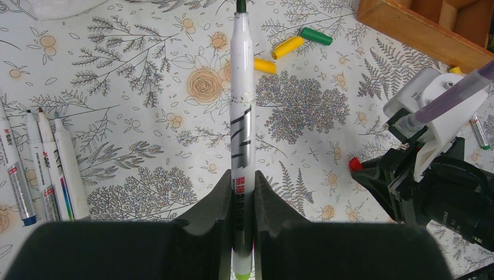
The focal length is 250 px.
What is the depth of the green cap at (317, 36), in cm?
32.4
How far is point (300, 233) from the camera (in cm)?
3.3
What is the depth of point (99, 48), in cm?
25.6
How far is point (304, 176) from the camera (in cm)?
31.5
